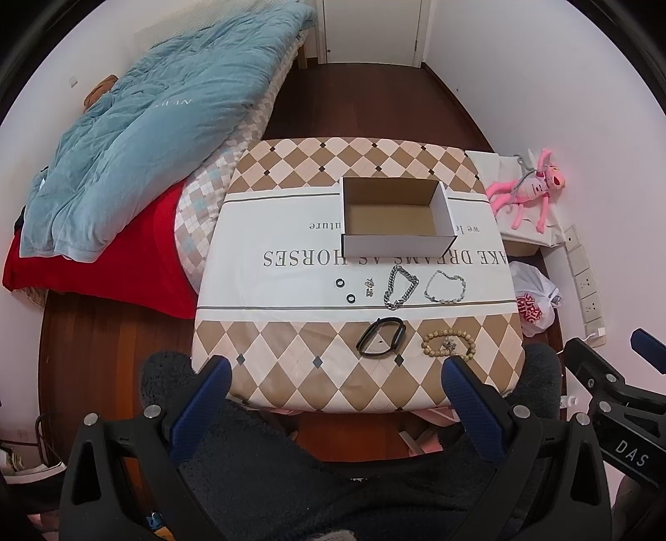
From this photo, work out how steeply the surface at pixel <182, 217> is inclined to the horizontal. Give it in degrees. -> 31°
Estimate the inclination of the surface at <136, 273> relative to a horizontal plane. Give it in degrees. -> 74°
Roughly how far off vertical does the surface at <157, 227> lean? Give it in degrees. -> 58°
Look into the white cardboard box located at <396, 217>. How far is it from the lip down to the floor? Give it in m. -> 0.068 m
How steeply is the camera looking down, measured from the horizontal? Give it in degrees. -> 66°
